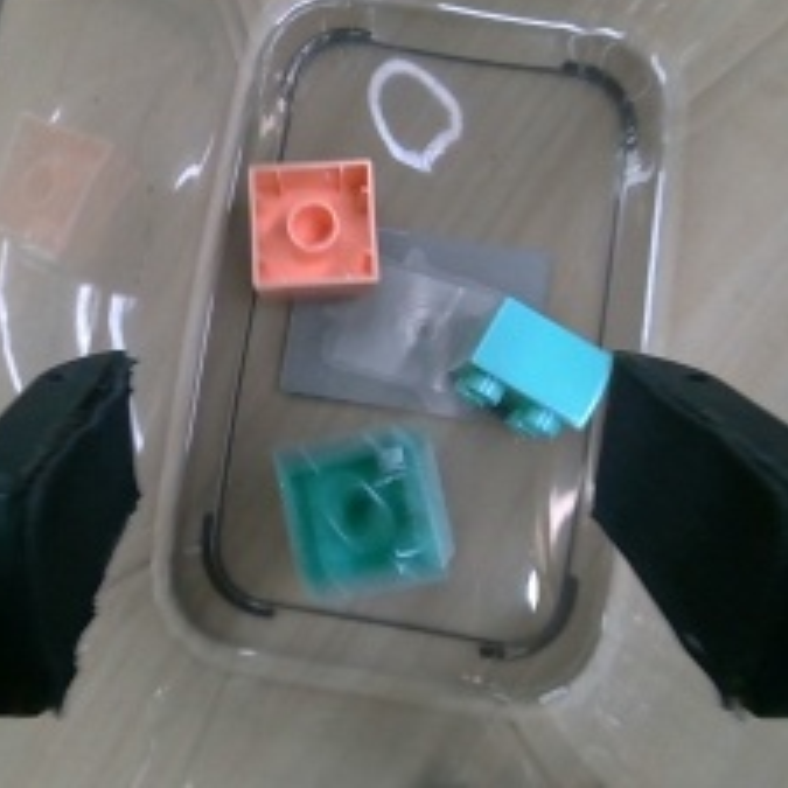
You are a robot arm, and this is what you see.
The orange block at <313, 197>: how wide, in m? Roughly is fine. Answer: 0.03 m
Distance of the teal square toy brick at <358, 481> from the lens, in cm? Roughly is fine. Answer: 19 cm
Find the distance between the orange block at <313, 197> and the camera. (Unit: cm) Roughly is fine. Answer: 20 cm
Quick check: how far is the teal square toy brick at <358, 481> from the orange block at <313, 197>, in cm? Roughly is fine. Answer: 7 cm
